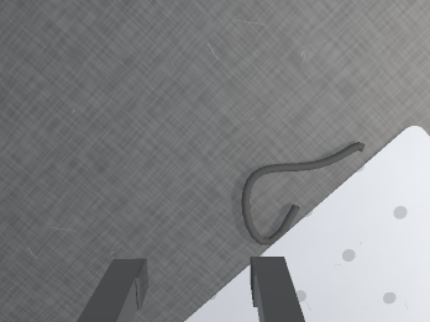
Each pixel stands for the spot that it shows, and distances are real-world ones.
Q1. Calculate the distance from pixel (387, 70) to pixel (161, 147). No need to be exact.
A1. 8 inches

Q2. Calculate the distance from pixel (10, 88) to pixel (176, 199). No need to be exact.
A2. 6 inches

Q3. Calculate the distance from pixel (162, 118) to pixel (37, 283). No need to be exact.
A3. 7 inches

